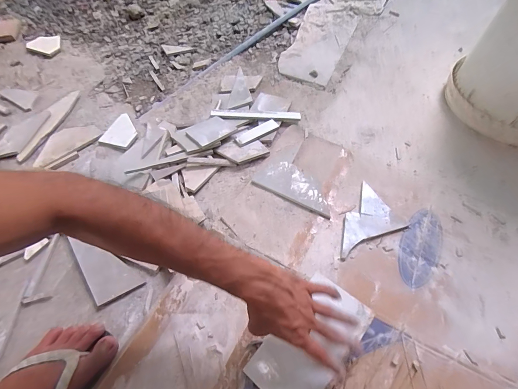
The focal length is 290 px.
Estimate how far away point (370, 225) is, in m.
0.59
